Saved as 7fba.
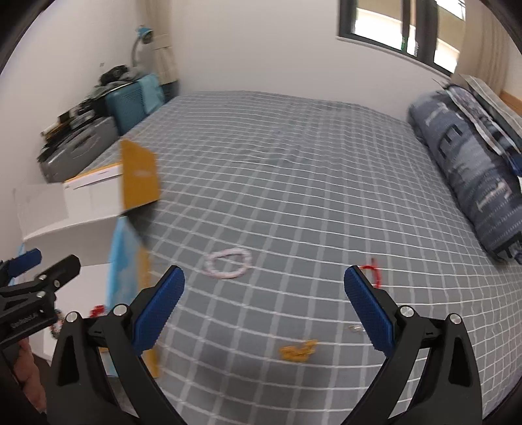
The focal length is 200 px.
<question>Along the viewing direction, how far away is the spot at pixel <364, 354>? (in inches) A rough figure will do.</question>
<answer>9 inches</answer>
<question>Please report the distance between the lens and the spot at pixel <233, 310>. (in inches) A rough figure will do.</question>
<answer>11 inches</answer>
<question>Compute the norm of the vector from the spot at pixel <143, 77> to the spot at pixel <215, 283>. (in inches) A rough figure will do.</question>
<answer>48 inches</answer>
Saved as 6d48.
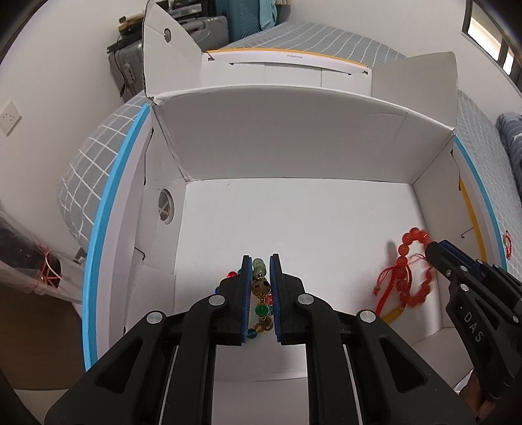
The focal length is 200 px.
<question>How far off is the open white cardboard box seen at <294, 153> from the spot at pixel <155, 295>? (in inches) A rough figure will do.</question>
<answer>7 inches</answer>
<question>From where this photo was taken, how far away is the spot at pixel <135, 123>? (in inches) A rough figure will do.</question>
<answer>5 inches</answer>
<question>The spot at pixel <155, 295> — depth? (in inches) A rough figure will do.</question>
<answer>5 inches</answer>
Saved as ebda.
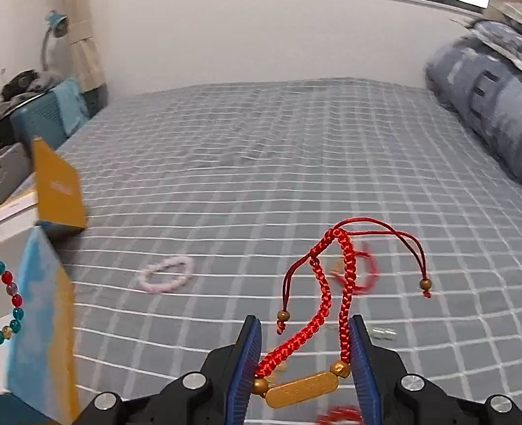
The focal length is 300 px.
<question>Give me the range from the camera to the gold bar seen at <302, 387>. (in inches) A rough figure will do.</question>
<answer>4 inches</answer>
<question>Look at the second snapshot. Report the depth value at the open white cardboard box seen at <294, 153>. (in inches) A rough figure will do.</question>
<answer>8 inches</answer>
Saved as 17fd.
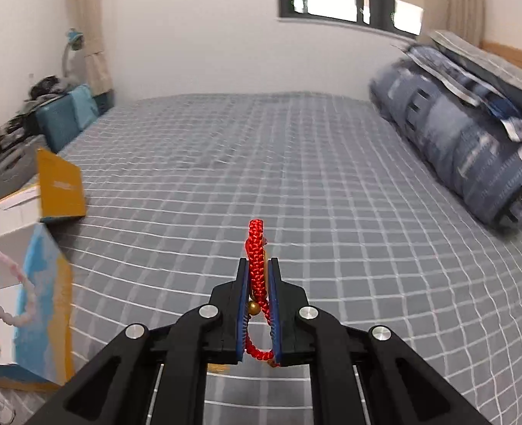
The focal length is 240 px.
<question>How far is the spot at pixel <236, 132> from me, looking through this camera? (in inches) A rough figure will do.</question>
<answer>32 inches</answer>
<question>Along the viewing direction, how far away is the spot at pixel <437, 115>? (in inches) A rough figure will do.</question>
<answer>20 inches</answer>
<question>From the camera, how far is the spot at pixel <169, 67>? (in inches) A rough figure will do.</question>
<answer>39 inches</answer>
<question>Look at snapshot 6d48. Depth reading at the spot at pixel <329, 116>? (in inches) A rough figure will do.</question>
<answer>6 inches</answer>
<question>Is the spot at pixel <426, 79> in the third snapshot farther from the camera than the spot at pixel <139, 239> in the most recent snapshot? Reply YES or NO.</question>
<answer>YES</answer>
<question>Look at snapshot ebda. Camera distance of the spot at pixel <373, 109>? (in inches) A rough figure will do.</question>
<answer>35 inches</answer>
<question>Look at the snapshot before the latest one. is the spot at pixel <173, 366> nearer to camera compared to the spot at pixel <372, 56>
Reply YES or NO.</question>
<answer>YES</answer>
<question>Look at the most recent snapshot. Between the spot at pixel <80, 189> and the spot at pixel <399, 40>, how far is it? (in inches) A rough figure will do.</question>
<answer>54 inches</answer>
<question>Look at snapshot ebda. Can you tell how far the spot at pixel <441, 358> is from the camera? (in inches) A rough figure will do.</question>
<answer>9 inches</answer>
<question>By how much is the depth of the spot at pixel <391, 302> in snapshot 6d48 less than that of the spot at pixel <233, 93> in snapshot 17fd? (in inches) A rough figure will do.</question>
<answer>35 inches</answer>
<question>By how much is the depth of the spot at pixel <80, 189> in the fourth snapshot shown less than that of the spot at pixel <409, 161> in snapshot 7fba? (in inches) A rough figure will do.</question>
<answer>9 inches</answer>
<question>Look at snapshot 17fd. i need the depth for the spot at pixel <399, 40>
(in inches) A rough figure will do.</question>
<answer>30 inches</answer>
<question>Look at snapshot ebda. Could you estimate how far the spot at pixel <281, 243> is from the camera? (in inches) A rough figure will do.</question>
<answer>17 inches</answer>
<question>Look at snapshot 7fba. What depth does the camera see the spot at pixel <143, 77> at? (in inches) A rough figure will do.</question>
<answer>32 inches</answer>
